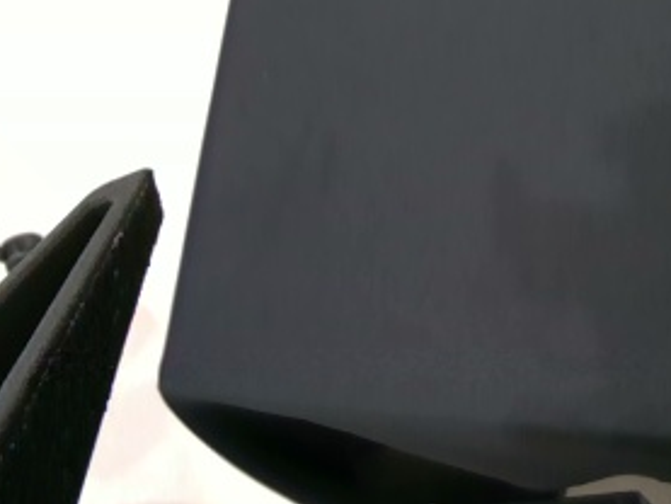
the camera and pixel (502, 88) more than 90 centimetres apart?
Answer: no
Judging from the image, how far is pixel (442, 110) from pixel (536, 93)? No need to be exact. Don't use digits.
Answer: six centimetres
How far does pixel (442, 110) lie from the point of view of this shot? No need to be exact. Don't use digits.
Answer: forty-five centimetres
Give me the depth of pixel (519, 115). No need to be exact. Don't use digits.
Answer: forty-three centimetres
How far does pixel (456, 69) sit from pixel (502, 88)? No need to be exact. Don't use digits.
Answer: three centimetres
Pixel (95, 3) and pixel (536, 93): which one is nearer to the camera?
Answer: pixel (536, 93)
